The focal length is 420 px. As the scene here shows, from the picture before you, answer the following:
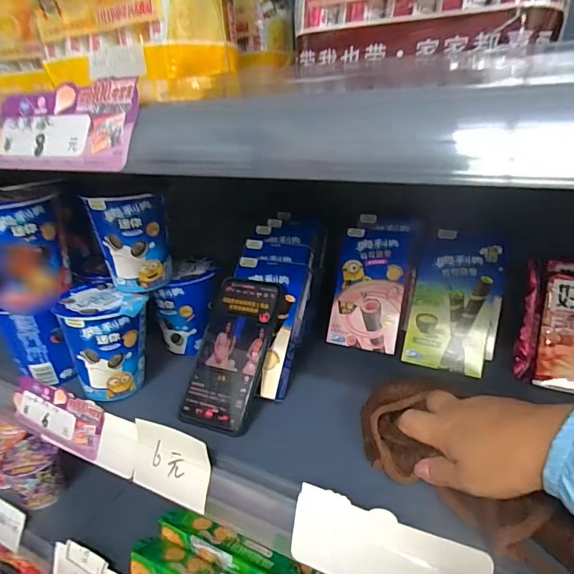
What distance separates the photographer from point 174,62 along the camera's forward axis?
0.973ft

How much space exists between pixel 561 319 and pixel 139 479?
0.459 m

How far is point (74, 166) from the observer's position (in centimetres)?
27.4

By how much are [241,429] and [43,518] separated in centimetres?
60.9

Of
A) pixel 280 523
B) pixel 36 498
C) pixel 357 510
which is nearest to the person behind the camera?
pixel 357 510

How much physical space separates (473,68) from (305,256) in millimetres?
291

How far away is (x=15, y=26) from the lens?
461 mm

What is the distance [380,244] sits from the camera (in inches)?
20.81

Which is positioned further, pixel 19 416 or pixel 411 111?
pixel 19 416

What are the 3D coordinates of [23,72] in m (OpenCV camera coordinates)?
(-0.296, -0.241, 0.474)

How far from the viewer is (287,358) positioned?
46.1cm

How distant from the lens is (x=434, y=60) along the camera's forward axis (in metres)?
0.263

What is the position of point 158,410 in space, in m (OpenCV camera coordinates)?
(-0.133, 0.127, 0.436)

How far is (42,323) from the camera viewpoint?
1.541ft

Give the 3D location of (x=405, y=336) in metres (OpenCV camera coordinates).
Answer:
(0.138, 0.057, 0.493)

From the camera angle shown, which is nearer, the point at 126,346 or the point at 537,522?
the point at 537,522

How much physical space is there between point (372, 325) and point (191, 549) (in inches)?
17.50

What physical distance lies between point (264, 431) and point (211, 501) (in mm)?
80

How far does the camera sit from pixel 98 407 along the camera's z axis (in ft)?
1.456

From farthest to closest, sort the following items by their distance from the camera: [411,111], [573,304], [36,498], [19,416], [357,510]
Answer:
[36,498]
[19,416]
[573,304]
[357,510]
[411,111]

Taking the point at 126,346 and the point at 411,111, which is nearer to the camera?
the point at 411,111

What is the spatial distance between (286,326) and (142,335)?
15.9 cm

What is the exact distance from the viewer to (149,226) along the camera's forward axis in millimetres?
446
